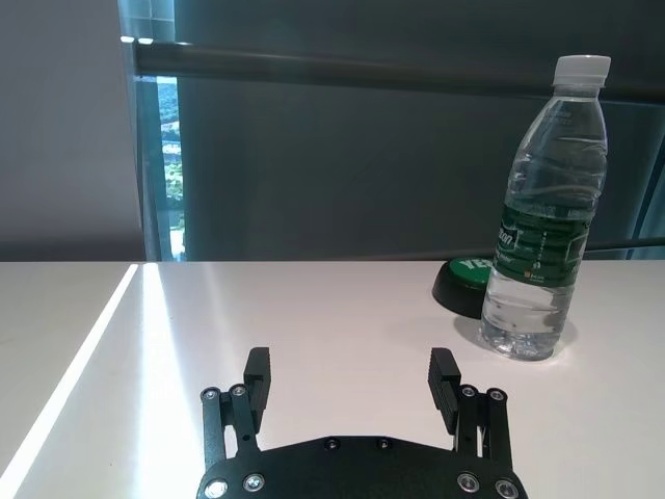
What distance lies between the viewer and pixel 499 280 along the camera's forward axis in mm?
314

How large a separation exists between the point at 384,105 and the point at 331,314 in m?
0.629

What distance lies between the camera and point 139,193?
492mm

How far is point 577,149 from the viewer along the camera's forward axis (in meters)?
0.265

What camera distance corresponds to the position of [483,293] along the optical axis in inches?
14.82

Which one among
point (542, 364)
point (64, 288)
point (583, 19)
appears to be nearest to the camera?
point (542, 364)

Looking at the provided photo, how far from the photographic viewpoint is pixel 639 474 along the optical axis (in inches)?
8.94

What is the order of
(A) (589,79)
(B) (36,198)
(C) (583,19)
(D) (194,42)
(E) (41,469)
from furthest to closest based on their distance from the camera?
(C) (583,19), (D) (194,42), (B) (36,198), (A) (589,79), (E) (41,469)

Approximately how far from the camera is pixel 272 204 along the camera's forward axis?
35.80 inches

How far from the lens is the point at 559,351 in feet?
1.095

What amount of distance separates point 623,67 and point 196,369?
1.231 m

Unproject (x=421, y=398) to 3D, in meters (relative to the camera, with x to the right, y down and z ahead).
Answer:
(0.063, 0.102, 0.275)

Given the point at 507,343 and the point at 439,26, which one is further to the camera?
the point at 439,26

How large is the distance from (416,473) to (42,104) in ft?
1.642

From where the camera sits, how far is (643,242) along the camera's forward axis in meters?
1.078

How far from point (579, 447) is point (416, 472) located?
0.204m

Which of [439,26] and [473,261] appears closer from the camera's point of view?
[473,261]

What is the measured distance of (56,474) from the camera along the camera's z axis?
0.207 metres

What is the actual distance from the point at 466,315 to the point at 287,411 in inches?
8.10

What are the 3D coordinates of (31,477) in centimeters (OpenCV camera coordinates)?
(-15.1, 11.6, 20.5)

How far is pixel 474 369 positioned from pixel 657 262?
1.364ft

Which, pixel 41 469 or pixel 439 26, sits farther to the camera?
pixel 439 26

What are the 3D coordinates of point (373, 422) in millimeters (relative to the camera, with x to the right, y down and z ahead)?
(28, 108, 253)
